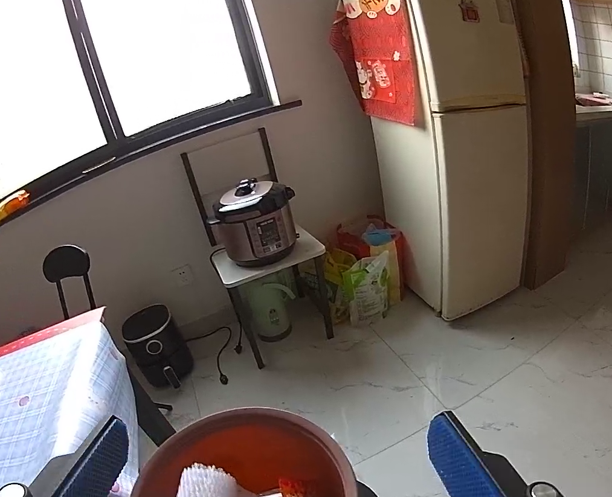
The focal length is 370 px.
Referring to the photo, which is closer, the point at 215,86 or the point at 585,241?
the point at 215,86

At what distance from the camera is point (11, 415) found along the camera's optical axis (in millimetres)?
432

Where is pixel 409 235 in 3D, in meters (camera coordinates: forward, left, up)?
(1.564, -0.444, 0.066)

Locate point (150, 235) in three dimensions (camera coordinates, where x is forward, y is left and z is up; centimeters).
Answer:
(149.8, 66.0, 7.2)

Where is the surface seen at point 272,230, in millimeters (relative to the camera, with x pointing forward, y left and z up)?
(1267, 114, 61)

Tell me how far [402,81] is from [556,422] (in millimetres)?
1266

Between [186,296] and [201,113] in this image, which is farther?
[186,296]

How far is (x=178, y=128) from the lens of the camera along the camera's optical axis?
4.912 feet

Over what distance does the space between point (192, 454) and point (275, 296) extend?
1148mm

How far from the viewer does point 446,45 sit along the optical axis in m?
1.008

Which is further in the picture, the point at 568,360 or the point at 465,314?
the point at 465,314

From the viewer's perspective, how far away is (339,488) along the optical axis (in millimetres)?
330

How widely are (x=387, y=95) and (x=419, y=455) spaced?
4.110 ft

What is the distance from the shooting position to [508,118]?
118.2 centimetres

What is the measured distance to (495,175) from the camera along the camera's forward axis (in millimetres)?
1256

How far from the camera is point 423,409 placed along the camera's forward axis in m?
1.140

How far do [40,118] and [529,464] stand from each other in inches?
88.21

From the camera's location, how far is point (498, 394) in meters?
1.114

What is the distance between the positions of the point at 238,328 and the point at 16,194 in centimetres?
121.5

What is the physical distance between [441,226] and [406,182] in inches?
9.20

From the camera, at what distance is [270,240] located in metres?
1.280

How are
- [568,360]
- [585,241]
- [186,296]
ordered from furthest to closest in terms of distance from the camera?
1. [585,241]
2. [186,296]
3. [568,360]

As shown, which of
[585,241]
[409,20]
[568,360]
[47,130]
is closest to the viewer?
[409,20]
